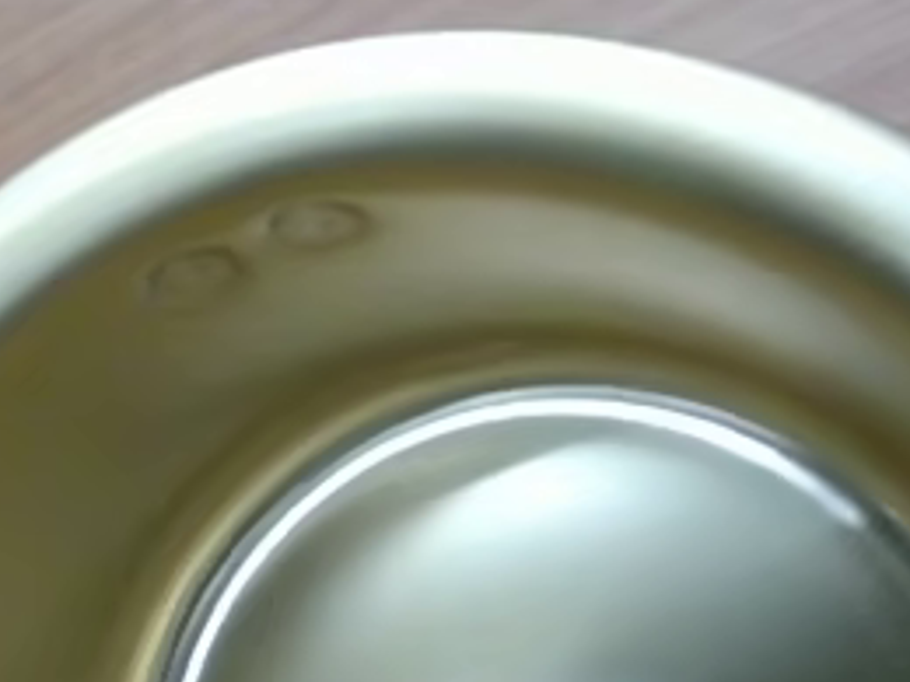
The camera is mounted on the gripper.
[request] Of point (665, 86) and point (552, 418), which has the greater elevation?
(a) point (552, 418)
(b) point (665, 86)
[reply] b
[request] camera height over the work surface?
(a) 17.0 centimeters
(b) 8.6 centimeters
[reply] a
